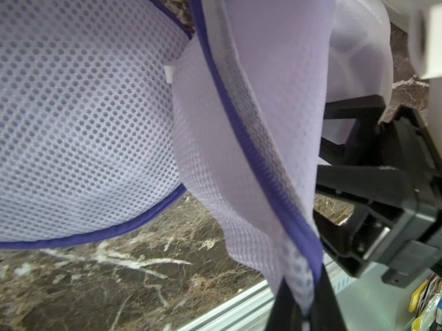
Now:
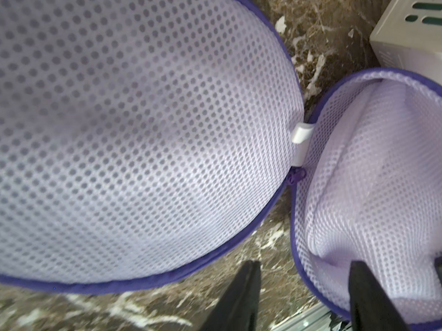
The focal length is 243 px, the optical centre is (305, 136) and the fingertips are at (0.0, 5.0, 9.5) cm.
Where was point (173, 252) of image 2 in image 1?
[117, 205]
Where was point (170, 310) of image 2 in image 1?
[158, 253]
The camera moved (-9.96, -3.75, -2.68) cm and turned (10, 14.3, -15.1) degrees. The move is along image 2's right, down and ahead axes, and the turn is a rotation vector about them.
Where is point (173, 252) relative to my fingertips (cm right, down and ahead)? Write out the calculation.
Match in image 1: (117, 205)
Lens distortion: small
Corrected for the turn = (117, 205) rotated by (-10, -14.3, 15.1) degrees = (-48, 200)
Shift in x = -48 - 173 = -221 px
Pixels from centre = -48 - 305 = -353 px
Depth = (focal length * move right - pixels from centre * move ahead) / shift = (243 * (-9.96) - (-353) * (-2.68)) / (-221) = (-2420.28 - 946.04) / (-221) = -3366.32 / (-221) = 15.2 cm
Right of the camera: about -8.3 cm
Down from the camera: about 6.8 cm
From the fingertips = (right, down, depth) - fingertips = (-8.3, 6.8, 15.2) - (0.0, 5.0, 9.5) = (-8.3, 1.8, 5.7) cm
Would closing now pinch that exact spot? no
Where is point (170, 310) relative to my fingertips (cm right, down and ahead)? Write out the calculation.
Match in image 1: (158, 253)
Lens distortion: small
Corrected for the turn = (158, 253) rotated by (-10, -14.3, 15.1) degrees = (-12, 279)
Shift in x = -12 - 170 = -182 px
Pixels from centre = -12 - 305 = -317 px
Depth = (focal length * move right - pixels from centre * move ahead) / shift = (243 * (-9.96) - (-317) * (-2.68)) / (-182) = (-2420.28 - 849.56) / (-182) = -3269.84 / (-182) = 18.0 cm
Right of the camera: about -10.0 cm
Down from the camera: about 12.1 cm
From the fingertips = (right, down, depth) - fingertips = (-10.0, 12.1, 18.0) - (0.0, 5.0, 9.5) = (-10.0, 7.1, 8.5) cm
Would closing now pinch that exact spot? no
